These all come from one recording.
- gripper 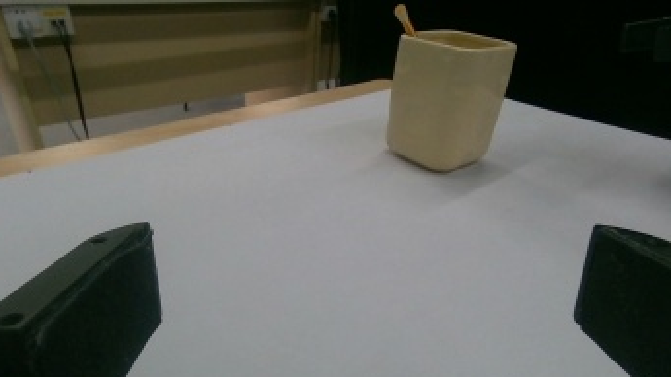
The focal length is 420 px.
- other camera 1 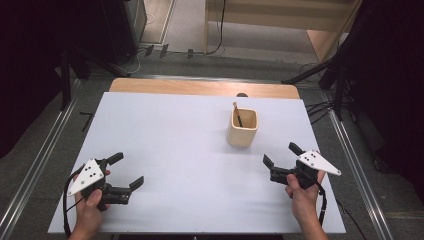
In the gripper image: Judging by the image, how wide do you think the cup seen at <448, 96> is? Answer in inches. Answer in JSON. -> {"answer_in": 4}
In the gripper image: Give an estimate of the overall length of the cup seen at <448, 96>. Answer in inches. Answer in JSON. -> {"answer_in": 6}
